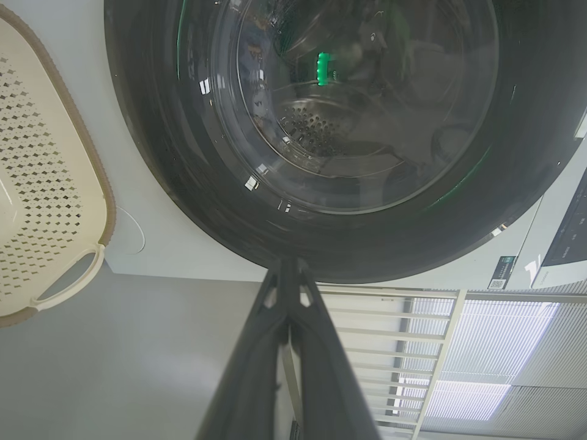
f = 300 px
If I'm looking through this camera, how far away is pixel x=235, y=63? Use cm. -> 31.7 centimeters.
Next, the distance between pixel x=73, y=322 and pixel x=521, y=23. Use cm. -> 67.5 centimeters.
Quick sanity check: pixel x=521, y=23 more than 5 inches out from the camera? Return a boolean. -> True
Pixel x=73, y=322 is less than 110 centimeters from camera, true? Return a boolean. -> True
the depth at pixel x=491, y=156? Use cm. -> 29.9 centimeters.
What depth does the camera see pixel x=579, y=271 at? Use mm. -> 399 millimeters.
